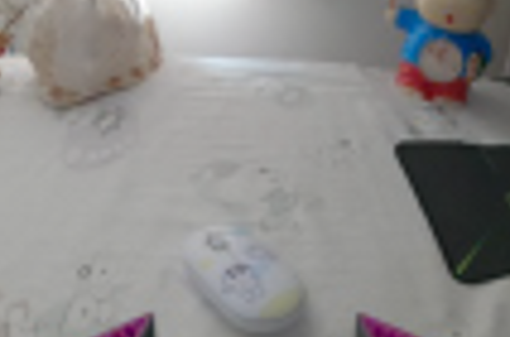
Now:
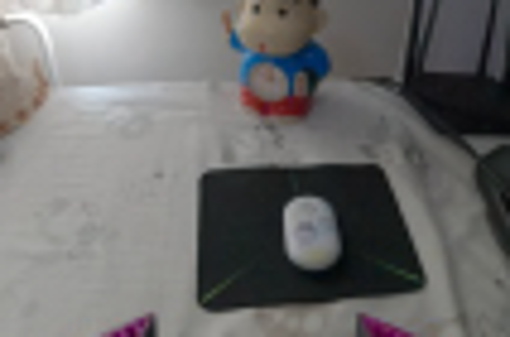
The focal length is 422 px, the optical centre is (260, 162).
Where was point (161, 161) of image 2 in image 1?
[340, 130]
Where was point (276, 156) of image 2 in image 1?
[458, 134]
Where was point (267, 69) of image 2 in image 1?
[440, 47]
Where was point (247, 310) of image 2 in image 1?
[505, 279]
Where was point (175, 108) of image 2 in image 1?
[330, 84]
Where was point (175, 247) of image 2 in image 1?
[400, 217]
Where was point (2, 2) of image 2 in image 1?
out of view
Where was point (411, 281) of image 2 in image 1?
out of view
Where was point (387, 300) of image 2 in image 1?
out of view
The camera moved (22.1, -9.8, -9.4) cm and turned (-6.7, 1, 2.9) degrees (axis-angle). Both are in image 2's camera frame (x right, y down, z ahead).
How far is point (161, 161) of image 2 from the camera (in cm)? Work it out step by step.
In image 1: (340, 130)
Lens distortion: small
Corrected for the turn = (340, 130) rotated by (6.7, -1, -2.9) degrees = (331, 76)
Disparity in x = 331 - 161 = 170 px
Pixels from centre = 331 - 260 = 71 px
Depth = (focal length * move right - pixels from centre * move ahead) / disparity = (422 * 22.1 - 71 * (-9.4)) / 170 = (9326.2 - (-667.4)) / 170 = 9993.6 / 170 = 58.8 cm
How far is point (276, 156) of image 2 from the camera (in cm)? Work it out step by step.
In image 1: (458, 134)
Lens distortion: too large to triangulate
Estimated depth: about 59.3 cm
